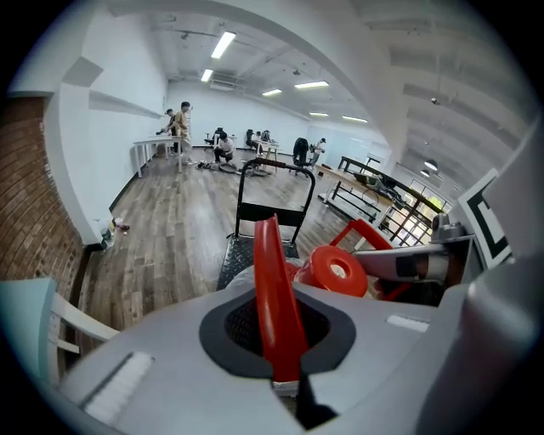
depth gap the surface at column 328, row 114 vs the surface at column 352, row 240: 10.9 feet.
range to the surface at column 209, row 125: 14.9 feet.
distant one of the surface at column 193, row 112, the surface at column 244, row 110: The surface at column 244, row 110.
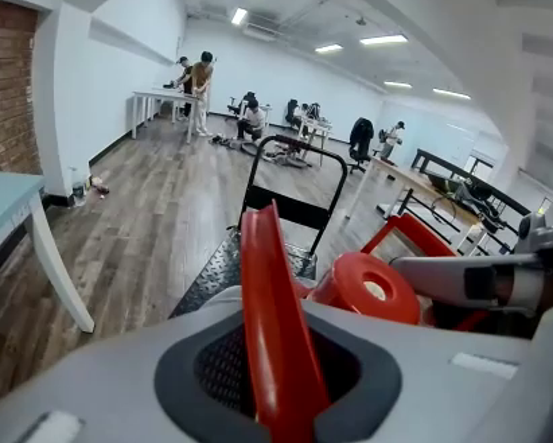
range to the surface at column 265, row 92: 18.2 feet.
distant one of the surface at column 279, row 292, the surface at column 108, row 217: The surface at column 108, row 217.
